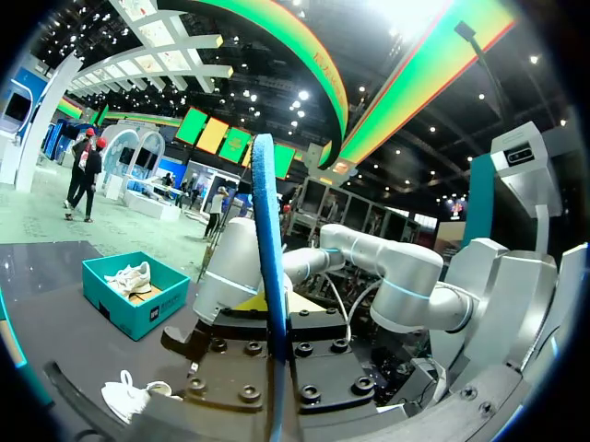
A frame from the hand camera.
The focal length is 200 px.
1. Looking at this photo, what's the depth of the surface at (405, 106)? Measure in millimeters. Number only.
3317
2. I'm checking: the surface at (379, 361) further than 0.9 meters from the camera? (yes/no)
yes
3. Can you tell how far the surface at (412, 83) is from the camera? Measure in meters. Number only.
2.656
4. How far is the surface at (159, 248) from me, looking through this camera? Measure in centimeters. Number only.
310.9
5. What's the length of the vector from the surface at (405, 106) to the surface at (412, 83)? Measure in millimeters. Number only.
704
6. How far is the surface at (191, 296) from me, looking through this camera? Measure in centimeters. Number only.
81.9
